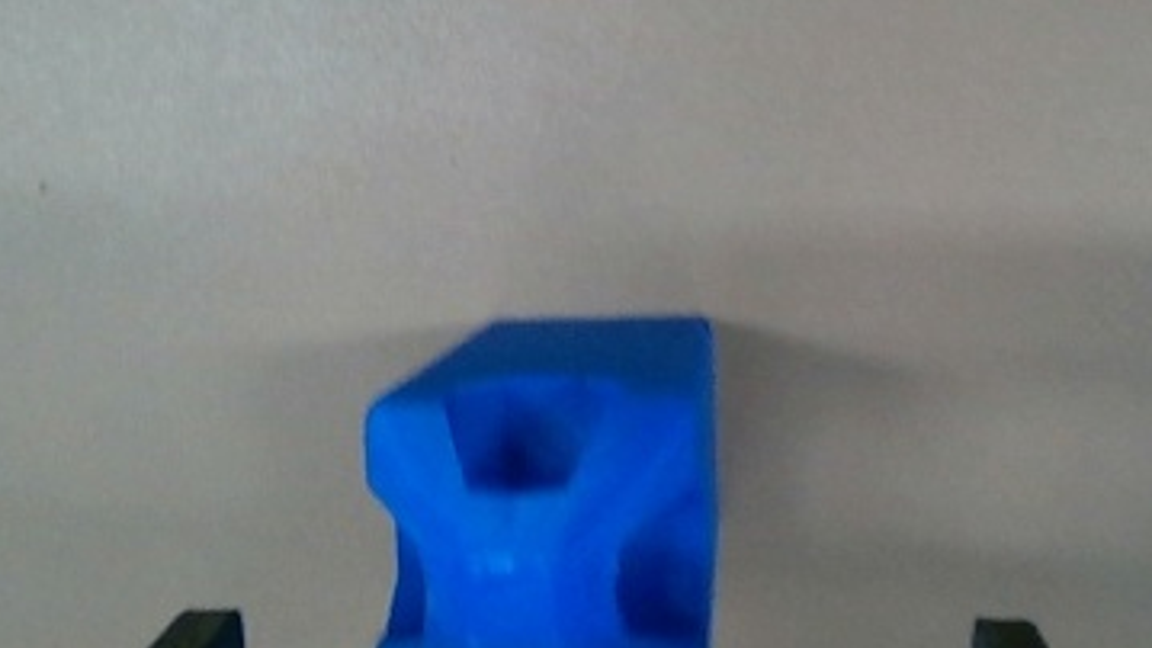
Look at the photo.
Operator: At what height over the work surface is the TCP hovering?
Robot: 0.092 m
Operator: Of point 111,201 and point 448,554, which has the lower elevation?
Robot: point 111,201
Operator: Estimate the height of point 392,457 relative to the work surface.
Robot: 0.079 m
